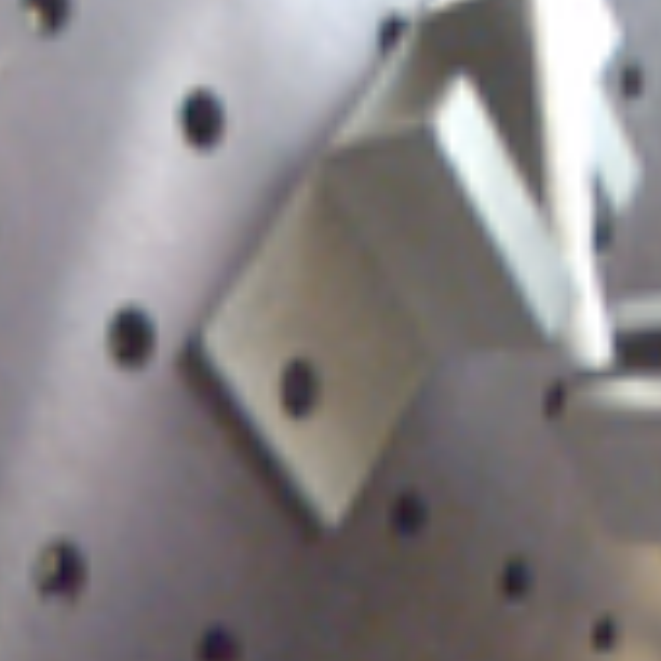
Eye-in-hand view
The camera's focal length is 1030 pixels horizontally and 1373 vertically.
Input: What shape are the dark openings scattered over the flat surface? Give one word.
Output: Round
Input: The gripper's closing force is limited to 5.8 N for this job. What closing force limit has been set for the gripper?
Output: The gripper's closing force is limited to 5.8 N.
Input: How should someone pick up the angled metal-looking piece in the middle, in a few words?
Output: Check it isn't fastened, and mind its edges.
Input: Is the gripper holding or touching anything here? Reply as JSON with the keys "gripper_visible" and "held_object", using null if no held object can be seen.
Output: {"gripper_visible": false, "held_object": null}
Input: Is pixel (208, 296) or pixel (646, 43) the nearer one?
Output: pixel (208, 296)
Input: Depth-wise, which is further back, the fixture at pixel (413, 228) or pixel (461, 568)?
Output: pixel (461, 568)
